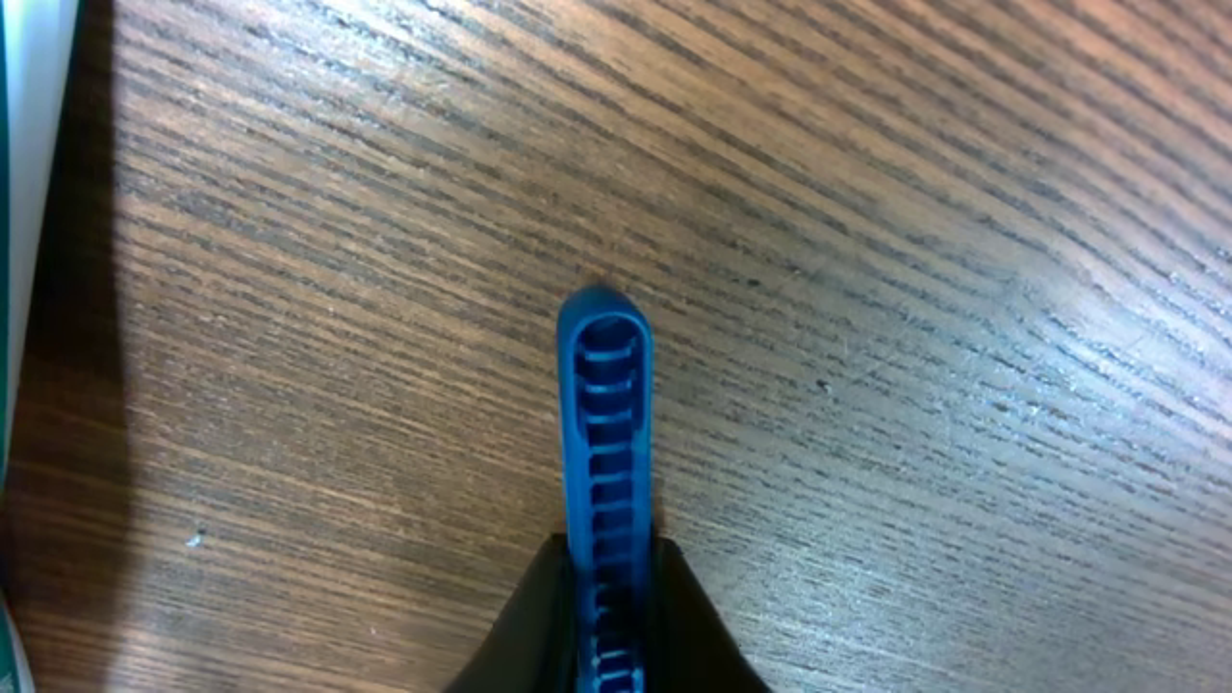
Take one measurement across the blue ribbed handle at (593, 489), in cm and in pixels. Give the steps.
Real span ≈ 1.2 cm
Edge pixels: (564, 489), (649, 489)
Span in pixels = 649 − 564 = 85 px
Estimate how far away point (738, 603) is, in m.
0.104
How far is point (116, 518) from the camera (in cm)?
9.1
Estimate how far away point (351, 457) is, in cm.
9.0
